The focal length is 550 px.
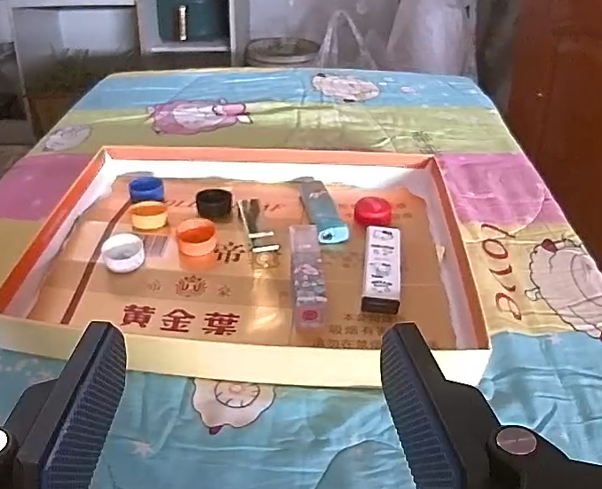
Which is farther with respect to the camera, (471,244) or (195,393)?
(471,244)

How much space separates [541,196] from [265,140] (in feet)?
0.93

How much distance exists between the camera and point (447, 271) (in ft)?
1.26

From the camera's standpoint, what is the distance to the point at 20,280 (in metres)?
0.34

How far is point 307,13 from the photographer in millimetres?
2115

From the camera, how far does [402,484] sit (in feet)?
0.84

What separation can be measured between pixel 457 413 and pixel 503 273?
32.5cm

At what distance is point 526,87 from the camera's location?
3.551 feet

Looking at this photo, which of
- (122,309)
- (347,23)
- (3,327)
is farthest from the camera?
(347,23)

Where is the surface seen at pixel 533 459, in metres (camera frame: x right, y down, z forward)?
(0.037, 0.034, 0.076)

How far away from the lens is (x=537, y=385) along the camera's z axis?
30.4cm

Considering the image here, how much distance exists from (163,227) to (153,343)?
0.14m

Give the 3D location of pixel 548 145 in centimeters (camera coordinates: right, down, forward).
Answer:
(49.3, -18.4, 99.8)

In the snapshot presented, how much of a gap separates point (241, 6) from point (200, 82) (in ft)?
4.12

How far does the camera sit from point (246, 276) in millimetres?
379

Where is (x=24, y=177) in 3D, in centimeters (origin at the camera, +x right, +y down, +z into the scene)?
(-27.5, -6.3, 49.6)

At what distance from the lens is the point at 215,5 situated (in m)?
1.77

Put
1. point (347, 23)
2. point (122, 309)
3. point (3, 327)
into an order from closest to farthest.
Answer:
1. point (3, 327)
2. point (122, 309)
3. point (347, 23)

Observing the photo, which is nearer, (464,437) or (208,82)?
(464,437)

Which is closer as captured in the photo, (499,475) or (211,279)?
(499,475)

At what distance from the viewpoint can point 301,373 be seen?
0.30 metres

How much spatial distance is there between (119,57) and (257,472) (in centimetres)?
205.4

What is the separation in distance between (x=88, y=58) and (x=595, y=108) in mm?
1896
